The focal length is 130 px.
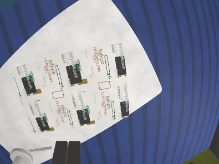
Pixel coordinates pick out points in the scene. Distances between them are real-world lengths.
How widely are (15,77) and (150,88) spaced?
1.238 ft

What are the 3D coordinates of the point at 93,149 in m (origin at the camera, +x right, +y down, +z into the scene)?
(-0.044, 0.222, 0.401)

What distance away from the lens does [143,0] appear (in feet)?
1.034

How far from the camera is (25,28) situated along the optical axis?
0.872 ft

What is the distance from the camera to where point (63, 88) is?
32.5 cm

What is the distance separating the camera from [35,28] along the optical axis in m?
0.273

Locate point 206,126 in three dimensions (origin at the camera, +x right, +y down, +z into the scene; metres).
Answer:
(0.495, 0.180, 0.516)

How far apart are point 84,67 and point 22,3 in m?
0.237

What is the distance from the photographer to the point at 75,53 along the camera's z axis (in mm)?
310

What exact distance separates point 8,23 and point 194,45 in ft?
1.806

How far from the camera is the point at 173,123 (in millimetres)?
448

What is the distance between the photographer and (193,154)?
0.564 metres

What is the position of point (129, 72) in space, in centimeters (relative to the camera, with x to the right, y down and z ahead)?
(5.3, -2.5, 35.4)

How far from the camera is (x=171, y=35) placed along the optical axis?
14.04 inches

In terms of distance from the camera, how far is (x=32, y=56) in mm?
286
